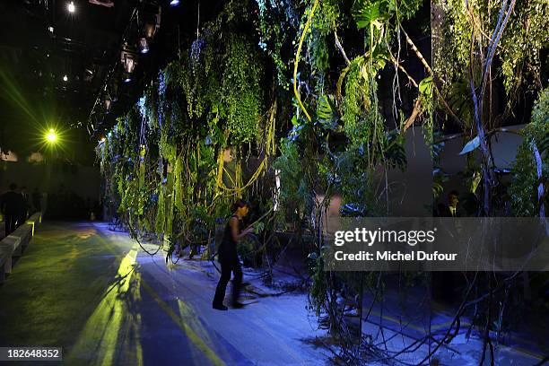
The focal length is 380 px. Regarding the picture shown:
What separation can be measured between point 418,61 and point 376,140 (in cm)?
259

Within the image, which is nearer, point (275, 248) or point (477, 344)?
point (477, 344)

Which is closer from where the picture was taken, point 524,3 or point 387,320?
point 524,3

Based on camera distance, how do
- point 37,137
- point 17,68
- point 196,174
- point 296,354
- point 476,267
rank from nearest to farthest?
point 476,267 < point 296,354 < point 196,174 < point 17,68 < point 37,137

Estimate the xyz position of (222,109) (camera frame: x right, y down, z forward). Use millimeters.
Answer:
(-943, -1314, 6766)

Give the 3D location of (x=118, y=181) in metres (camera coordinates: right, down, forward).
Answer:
(-5.02, -0.04, 12.14)

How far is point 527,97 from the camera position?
511cm

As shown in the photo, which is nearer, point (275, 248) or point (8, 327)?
point (8, 327)

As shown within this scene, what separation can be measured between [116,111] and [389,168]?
9402mm

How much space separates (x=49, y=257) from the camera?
370 inches

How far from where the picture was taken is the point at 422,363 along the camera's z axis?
11.0 ft

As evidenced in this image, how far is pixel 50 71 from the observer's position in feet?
36.0

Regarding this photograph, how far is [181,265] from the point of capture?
8773mm

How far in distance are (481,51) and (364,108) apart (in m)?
1.12

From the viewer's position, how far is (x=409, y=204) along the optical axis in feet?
12.6

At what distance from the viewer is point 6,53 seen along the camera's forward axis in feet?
37.8

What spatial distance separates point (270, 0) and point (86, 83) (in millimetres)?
9339

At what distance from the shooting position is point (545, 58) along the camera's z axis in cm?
414

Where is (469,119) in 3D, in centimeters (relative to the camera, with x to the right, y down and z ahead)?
(200, -65, 385)

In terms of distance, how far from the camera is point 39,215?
1669cm

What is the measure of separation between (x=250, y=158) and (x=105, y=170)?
9.12 meters

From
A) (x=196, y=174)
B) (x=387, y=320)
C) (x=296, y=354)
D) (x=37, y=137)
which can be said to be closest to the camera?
(x=296, y=354)

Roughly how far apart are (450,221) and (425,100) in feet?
4.89
